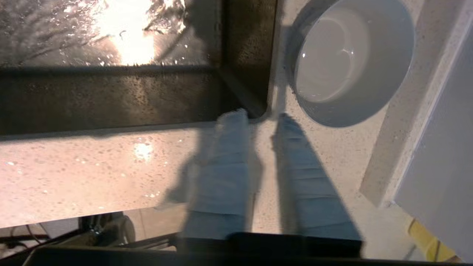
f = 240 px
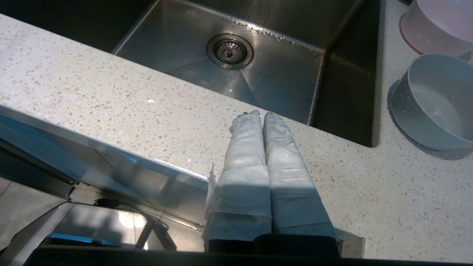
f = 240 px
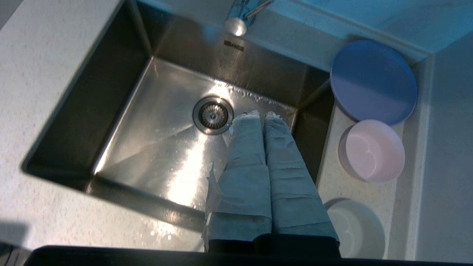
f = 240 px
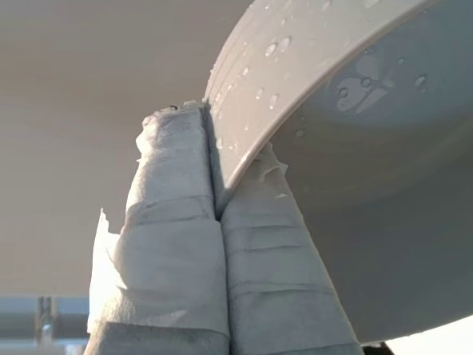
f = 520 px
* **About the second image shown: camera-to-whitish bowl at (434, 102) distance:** 12.2 inches
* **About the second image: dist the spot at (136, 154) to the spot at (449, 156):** 13.7 inches
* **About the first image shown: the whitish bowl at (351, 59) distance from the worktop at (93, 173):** 12.0 inches
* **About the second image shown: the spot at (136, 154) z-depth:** 9.0 inches
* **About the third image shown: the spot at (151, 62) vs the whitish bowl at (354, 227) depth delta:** 11.1 inches
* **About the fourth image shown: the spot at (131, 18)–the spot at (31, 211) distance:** 7.5 inches
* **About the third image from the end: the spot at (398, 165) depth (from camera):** 10.3 inches
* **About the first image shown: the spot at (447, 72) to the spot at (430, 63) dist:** 0.8 inches
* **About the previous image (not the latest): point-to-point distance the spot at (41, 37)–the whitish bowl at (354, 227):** 28.0 inches
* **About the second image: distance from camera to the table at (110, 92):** 10.2 inches
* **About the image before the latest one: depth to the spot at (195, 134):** 27.5 inches
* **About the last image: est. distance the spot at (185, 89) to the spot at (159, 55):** 1.5 inches
